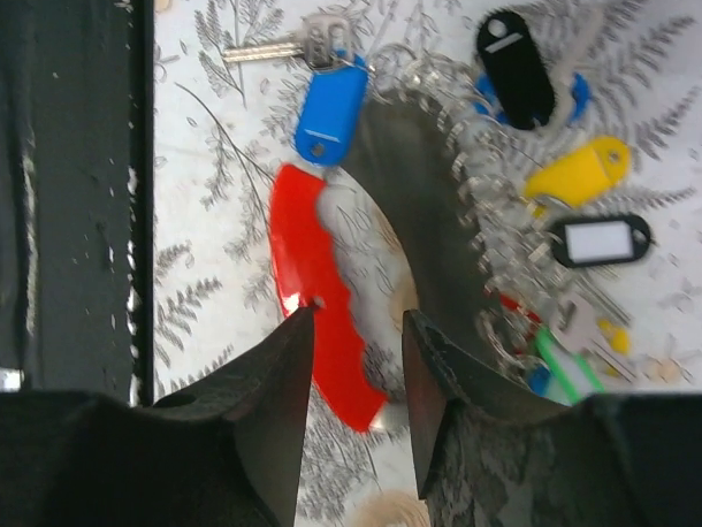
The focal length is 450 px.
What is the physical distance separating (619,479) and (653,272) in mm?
200

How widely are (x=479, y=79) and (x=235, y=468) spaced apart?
0.583 ft

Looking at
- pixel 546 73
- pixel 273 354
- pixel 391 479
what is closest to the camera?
pixel 273 354

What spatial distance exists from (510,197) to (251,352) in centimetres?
13.5

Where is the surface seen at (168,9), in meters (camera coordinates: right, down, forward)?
(-0.074, -0.103, 0.183)

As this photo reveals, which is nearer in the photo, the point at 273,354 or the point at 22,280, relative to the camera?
the point at 273,354

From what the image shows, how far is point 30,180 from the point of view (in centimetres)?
18.7

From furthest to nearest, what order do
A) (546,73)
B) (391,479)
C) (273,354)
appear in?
(391,479)
(546,73)
(273,354)

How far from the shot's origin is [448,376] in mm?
89

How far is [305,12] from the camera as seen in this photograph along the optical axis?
0.183 metres

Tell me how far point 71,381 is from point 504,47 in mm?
229

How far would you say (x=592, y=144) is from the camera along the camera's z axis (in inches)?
7.44

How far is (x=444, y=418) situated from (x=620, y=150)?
17.0 centimetres

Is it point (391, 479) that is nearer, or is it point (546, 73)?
point (546, 73)

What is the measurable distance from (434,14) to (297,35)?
5.7cm

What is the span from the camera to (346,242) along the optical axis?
0.192 meters

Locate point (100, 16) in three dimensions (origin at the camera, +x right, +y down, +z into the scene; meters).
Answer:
(-0.101, -0.099, 0.182)

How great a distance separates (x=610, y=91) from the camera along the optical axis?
187 mm

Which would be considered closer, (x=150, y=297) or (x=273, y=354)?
(x=273, y=354)

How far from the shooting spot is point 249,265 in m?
0.192

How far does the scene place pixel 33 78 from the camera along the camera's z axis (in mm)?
183

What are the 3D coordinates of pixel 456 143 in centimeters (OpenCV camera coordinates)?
(4.4, -5.1, 18.9)

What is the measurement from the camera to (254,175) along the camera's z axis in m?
0.189
